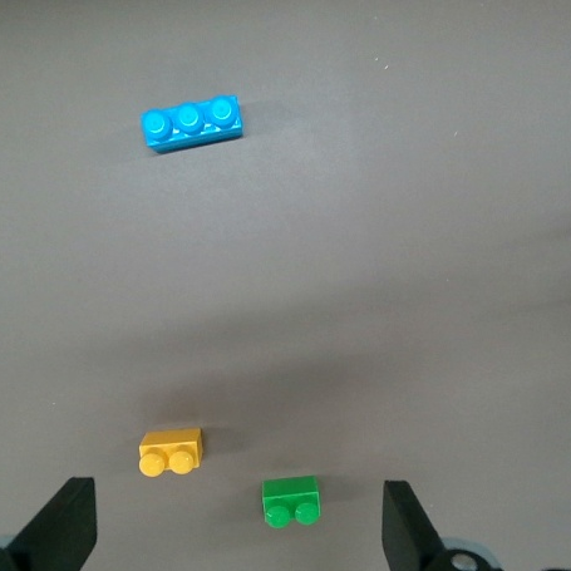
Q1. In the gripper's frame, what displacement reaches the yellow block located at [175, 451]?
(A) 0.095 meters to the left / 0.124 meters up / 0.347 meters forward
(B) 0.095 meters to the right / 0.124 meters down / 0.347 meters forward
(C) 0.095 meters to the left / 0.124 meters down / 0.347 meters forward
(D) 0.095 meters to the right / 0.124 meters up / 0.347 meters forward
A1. C

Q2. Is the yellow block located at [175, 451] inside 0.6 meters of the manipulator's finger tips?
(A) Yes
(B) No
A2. A

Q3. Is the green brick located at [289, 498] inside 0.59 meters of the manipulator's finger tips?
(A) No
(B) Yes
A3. B

